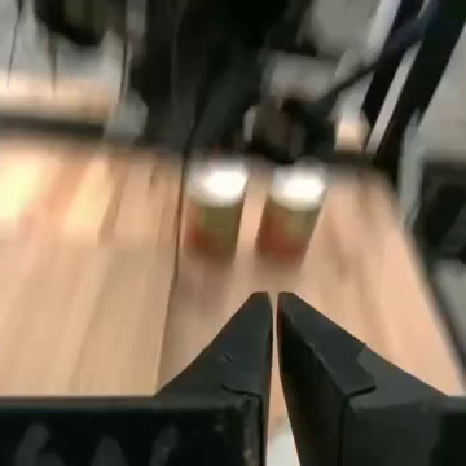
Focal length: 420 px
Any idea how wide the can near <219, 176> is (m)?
0.058
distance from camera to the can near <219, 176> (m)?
0.458
